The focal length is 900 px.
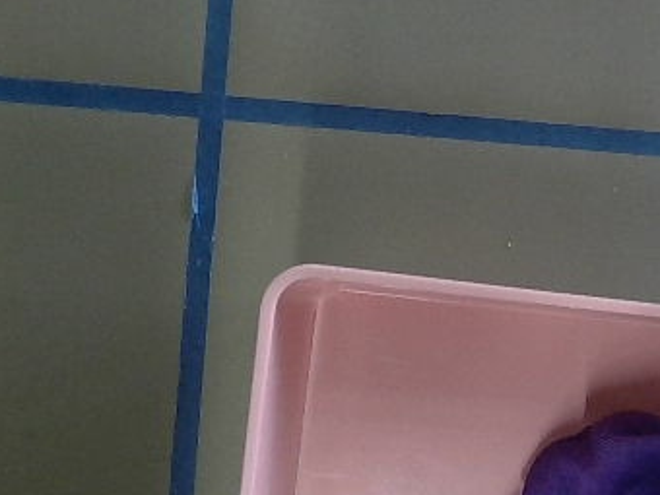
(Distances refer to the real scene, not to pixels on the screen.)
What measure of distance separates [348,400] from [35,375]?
128mm

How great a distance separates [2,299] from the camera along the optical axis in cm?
38.3

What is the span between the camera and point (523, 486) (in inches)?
14.47

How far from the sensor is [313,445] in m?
0.37

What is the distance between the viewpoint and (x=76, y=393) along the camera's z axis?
381 mm

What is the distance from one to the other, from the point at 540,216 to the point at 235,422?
0.15 meters

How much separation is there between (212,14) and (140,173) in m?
0.07

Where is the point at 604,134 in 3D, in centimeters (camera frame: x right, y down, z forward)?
(11.5, -4.7, 36.8)

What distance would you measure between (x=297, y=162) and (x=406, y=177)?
0.04 metres

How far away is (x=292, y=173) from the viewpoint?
1.232 ft

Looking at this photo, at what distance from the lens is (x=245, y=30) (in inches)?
14.82

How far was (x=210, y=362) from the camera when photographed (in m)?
0.38

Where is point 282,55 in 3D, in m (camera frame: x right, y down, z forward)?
(-0.019, -0.079, 0.376)

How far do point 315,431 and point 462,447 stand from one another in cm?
6.2

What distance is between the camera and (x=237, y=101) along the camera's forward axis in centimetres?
37.7

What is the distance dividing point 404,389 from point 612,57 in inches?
6.46

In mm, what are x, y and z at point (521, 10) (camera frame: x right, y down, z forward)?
(80, -99, 370)

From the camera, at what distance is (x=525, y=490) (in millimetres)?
357
